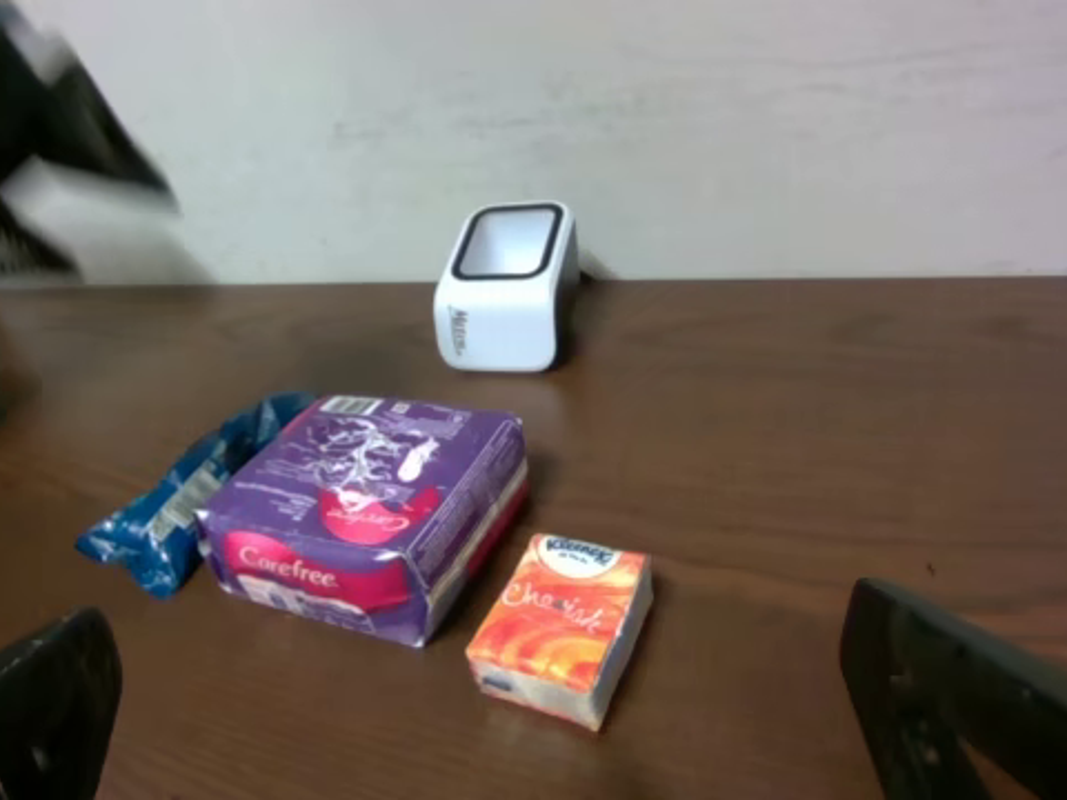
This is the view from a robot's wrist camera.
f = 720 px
Reading the image from its left edge, does the blue packet located at <145, 536> come later than the barcode located at <343, 403>?
Answer: no
If this photo were rotated 90 degrees clockwise, would the barcode located at <343, 403> be above or below the blue packet located at <145, 536>?
Answer: below
